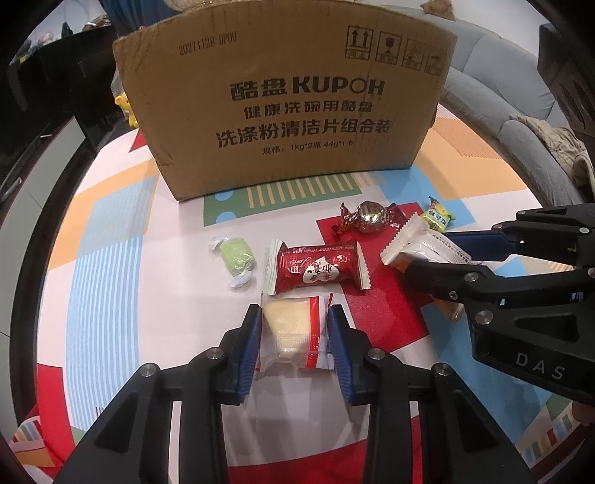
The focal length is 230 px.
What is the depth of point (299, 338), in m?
0.106
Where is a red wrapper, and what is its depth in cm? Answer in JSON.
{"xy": [292, 267], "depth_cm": 12.9}
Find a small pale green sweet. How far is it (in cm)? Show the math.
Pixel: (236, 254)
Endpoints: (223, 261), (250, 250)
Span in the image = sqrt((250 - 223)^2 + (261 - 250)^2) = 29 px
Physical span ≈ 1.9 cm
Distance from the camera = focal length * physical span / span in the image = 230 * 1.9 / 29 = 15.1 cm
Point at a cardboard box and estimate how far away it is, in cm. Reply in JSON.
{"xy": [240, 93], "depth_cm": 11.2}
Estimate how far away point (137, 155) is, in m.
0.238
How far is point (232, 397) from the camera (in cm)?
6.2
